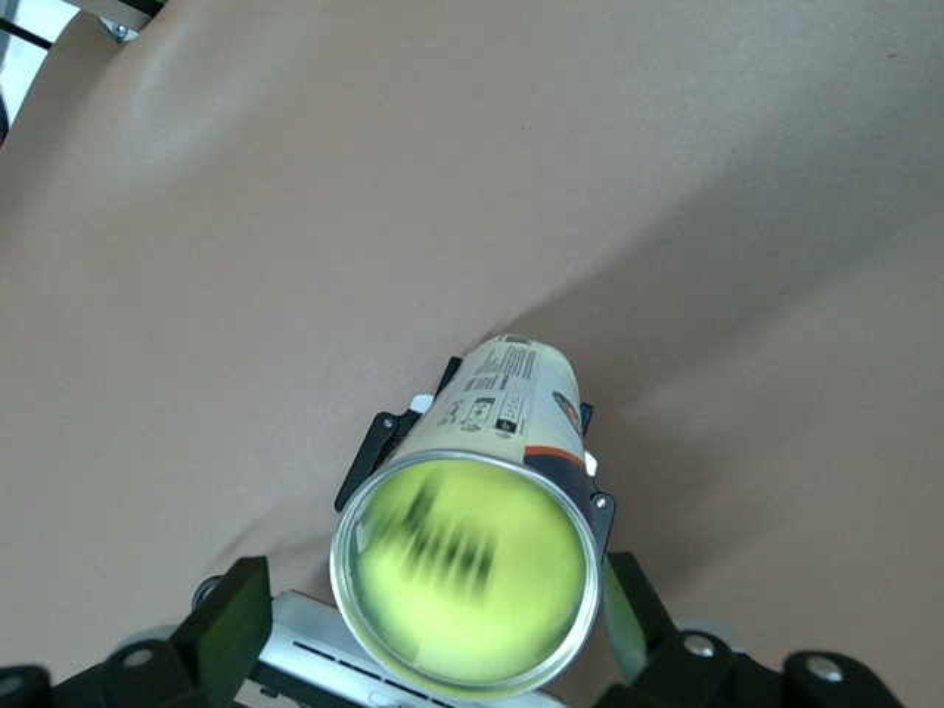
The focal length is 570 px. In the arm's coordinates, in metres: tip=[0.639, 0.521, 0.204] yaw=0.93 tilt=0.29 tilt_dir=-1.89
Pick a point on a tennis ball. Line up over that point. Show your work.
Tennis ball: pixel (469, 571)
Where the gripper would land: (455, 534)
Error right in the picture ≈ 0.006 m
Error up in the picture ≈ -0.011 m
Picture right, in the arm's axes = (cos(yaw), sin(yaw)) = (cos(0.93), sin(0.93)) = (0.598, 0.802)
Picture up, in the arm's axes = (-sin(yaw), cos(yaw)) = (-0.802, 0.598)
Move = error right · picture right + error up · picture up = 0.006 · (0.598, 0.802) + (-0.011) · (-0.802, 0.598) = (0.012, -0.002) m
Goal = tip + move = (0.639, 0.521) + (0.012, -0.002) = (0.651, 0.519) m
Distance to move = √(0.012² + (-0.002)²) = 0.012 m
Lined up before moving (within 0.02 m)? 0.012 < 0.02, so yes
